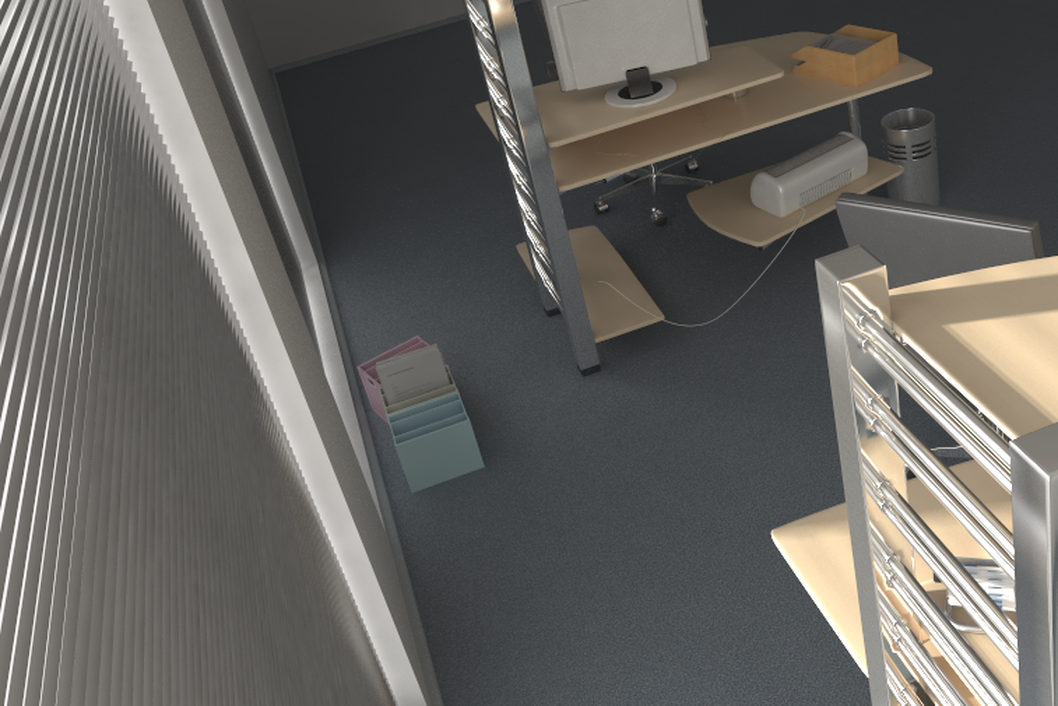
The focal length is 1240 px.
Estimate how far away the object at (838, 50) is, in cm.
442.5
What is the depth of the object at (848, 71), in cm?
445.4
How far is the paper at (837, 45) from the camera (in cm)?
443.5
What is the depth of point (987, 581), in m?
1.909
